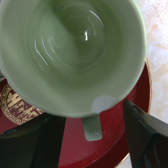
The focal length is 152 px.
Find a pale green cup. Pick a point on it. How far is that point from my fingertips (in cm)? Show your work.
Where the fingertips would meet: at (94, 103), depth ≈ 14.9 cm
Pale green cup: at (70, 52), depth ≈ 12.4 cm
Forward = object depth − fingertip depth = 12.4 − 14.9 = -2.5 cm
Right of the fingertips ≈ -2.0 cm
Down from the fingertips ≈ -4.5 cm
Straight-line distance = √(forward² + right² + down²) = √((-2.5)² + (-2.0)² + (-4.5)²) = 5.5 cm
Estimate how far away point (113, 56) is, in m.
0.108
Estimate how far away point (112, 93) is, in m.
0.097
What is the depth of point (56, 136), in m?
0.104
